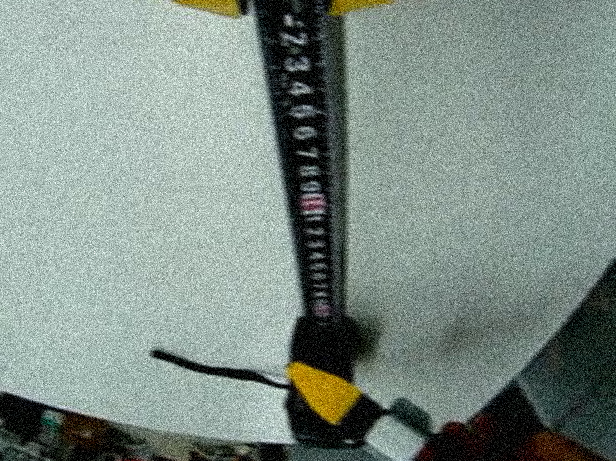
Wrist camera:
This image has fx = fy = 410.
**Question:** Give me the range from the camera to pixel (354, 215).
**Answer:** 20.8 cm, roughly.

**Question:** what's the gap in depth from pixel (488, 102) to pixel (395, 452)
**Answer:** Around 6.6 cm deeper.

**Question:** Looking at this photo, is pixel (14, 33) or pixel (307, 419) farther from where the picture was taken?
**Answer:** Pixel (307, 419).

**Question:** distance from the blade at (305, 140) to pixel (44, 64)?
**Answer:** 12.3 cm

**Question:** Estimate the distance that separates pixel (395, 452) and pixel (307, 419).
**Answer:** Looks like 6.5 cm.

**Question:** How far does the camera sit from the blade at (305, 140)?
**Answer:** About 15.5 cm from the camera.

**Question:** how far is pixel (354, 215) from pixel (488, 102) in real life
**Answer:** They're about 8.9 cm apart.

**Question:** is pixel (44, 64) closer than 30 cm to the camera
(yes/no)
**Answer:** Yes.

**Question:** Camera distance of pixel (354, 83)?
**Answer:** Around 15.2 cm.

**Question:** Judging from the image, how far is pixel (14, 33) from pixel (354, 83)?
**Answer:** Approximately 15.3 cm.

